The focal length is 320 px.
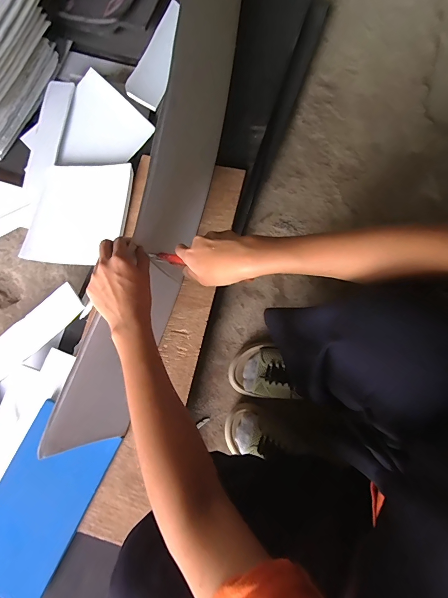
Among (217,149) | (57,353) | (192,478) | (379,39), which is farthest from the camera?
(379,39)

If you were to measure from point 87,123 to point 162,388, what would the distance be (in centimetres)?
63.6

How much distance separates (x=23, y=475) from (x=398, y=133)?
3.346ft

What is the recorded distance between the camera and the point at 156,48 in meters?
0.65

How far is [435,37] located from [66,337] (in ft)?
3.77

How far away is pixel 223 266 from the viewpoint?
347 mm

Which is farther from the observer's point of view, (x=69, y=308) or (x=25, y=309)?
(x=25, y=309)

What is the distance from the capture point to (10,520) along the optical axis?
0.52 meters

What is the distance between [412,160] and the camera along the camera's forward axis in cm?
72.4

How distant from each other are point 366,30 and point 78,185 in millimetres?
826

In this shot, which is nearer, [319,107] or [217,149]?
[217,149]

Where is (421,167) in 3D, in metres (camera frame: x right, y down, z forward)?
(0.448, -0.297, 0.723)

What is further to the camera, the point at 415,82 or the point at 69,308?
the point at 415,82

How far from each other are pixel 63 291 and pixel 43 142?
350mm

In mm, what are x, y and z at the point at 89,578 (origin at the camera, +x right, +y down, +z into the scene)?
(-225, 469, 535)

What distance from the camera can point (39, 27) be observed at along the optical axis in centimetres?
69.7

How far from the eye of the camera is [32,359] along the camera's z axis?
0.61 metres

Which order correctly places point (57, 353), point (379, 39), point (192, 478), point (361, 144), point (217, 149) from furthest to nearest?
point (379, 39) → point (361, 144) → point (217, 149) → point (57, 353) → point (192, 478)

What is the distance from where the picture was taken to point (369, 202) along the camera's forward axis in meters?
0.72

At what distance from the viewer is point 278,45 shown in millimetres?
689

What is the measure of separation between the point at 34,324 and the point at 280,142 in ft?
2.13

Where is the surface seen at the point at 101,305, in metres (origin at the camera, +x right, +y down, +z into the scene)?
(-0.147, 0.008, 0.383)

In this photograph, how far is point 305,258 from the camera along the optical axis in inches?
12.22
